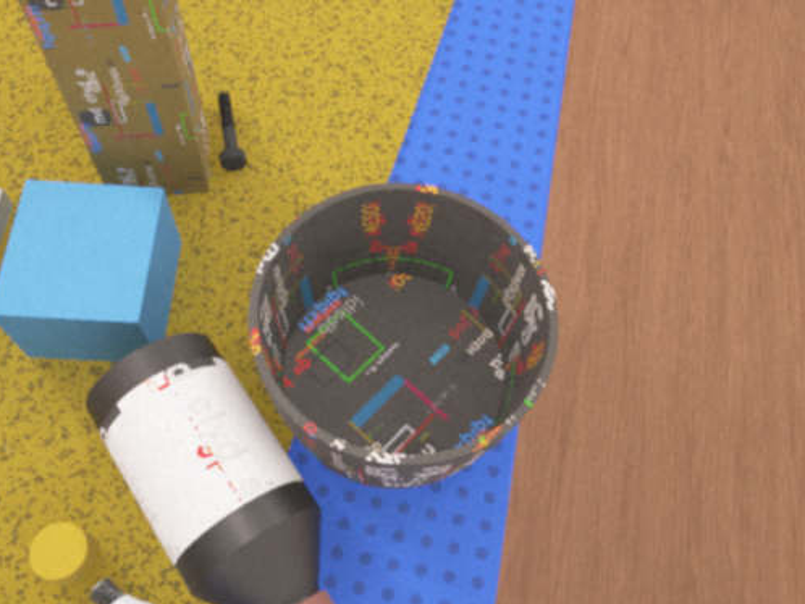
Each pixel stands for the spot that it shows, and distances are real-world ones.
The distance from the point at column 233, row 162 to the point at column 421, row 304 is 0.137 metres.
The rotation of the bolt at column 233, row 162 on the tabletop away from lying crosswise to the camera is 78 deg.
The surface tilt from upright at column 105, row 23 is 0 deg.
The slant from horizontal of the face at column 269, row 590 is 37 deg.
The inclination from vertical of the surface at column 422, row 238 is 6 deg.
